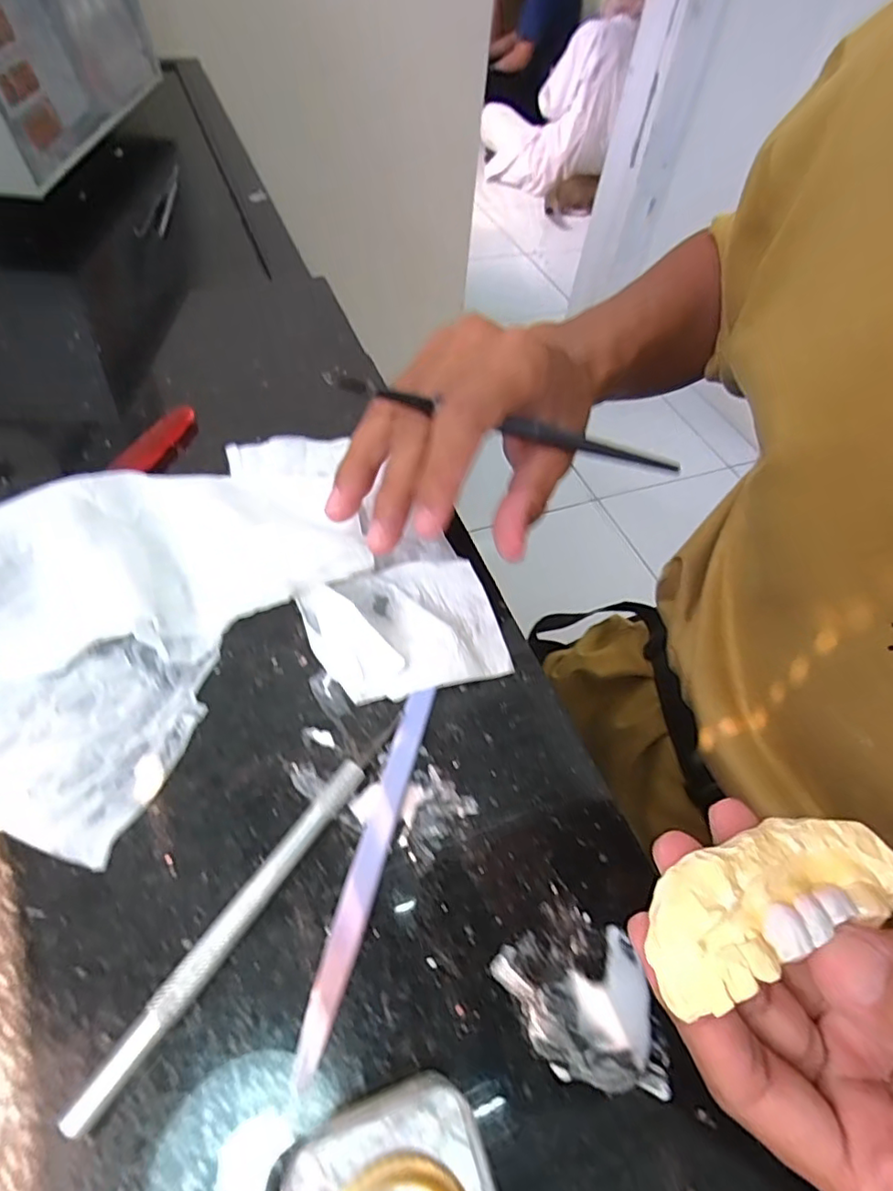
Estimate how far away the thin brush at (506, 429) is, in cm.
24.6
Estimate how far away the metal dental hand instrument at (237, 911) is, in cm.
18.7
